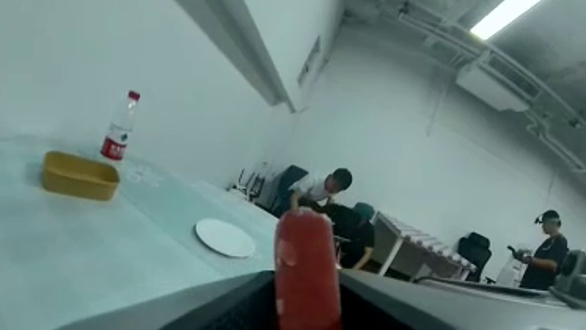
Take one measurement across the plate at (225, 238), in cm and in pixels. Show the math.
Physical size ≈ 16.5 cm
Opposite edges: (195, 223), (256, 254)
Size in the image = √((256 − 195)² + (254 − 223)²) = 68 px
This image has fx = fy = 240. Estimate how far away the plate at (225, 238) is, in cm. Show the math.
Distance from the camera = focal length × physical size ÷ size in the image = 240 × 16.5 ÷ 68 = 58.2 cm
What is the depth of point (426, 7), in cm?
201.9
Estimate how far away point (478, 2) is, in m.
1.765
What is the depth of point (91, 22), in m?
0.477
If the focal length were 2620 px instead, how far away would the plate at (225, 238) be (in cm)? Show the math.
Distance from the camera = focal length × physical size ÷ size in the image = 2620 × 16.5 ÷ 68 = 635.7 cm
